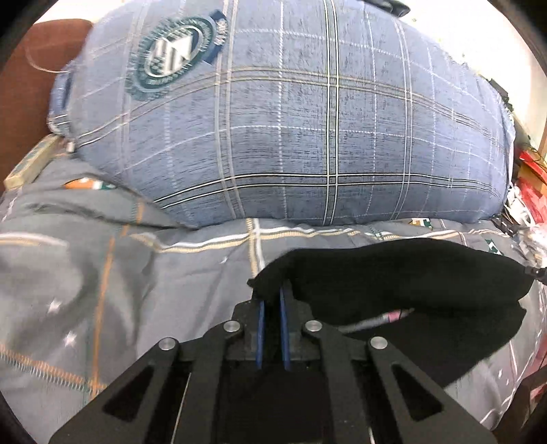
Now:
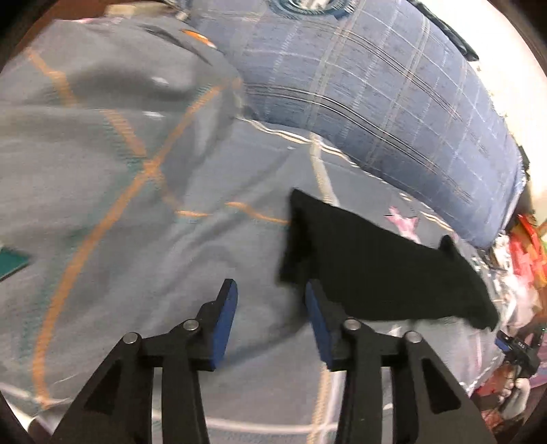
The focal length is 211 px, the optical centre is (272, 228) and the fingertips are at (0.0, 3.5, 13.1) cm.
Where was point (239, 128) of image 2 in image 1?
[163, 268]
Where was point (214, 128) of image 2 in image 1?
[132, 300]
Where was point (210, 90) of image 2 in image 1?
[106, 263]
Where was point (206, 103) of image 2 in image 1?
[111, 278]
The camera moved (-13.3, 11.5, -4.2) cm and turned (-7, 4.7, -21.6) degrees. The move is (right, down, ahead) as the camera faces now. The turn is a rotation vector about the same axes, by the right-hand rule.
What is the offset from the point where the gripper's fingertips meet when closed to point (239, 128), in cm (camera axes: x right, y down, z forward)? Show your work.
Match in image 1: (163, 268)
Lens distortion: too large to triangulate
Estimated depth: about 30.3 cm
Right of the camera: about -5.2 cm
Down from the camera: about -15.8 cm
Offset = (right, down, depth) - fingertips = (-5.2, -15.8, 30.3) - (0.0, 3.5, 13.1) = (-5.2, -19.3, 17.2) cm
If I closed now, would that point be between the fingertips? no
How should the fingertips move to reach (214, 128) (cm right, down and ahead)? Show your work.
Match in image 1: (132, 300)
Lens distortion: too large to triangulate
Estimated depth: about 24.9 cm
Right of the camera: about -7.6 cm
Down from the camera: about -13.2 cm
Offset = (right, down, depth) - fingertips = (-7.6, -13.2, 24.9) - (0.0, 3.5, 13.1) = (-7.6, -16.7, 11.8) cm
If I closed now, would that point be between the fingertips? no
